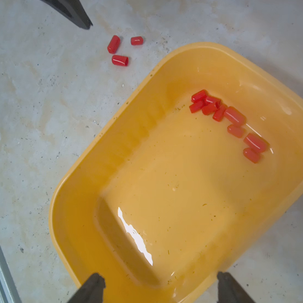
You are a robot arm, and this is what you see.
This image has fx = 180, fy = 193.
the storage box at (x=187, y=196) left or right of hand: right
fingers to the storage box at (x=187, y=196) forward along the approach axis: 5 in
